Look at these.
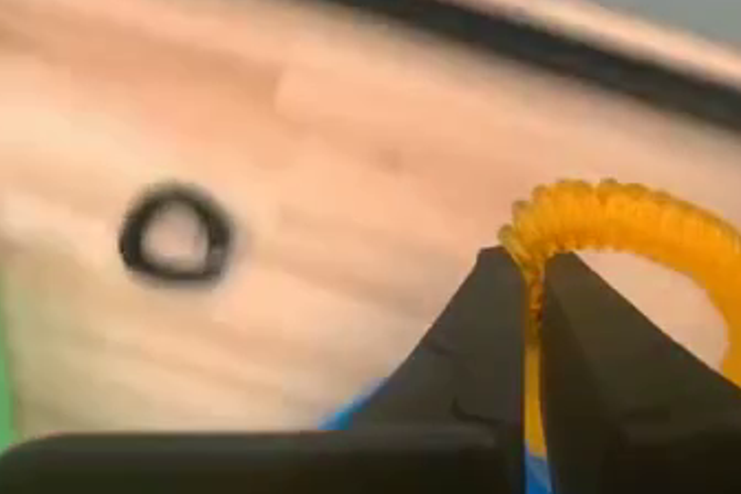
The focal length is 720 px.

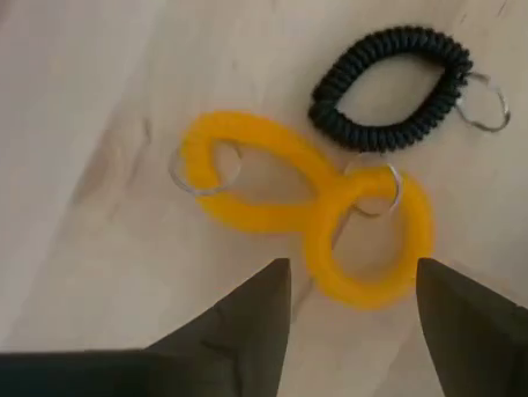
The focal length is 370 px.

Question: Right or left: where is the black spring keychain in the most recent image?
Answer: Right

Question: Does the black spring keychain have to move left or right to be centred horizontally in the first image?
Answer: Right

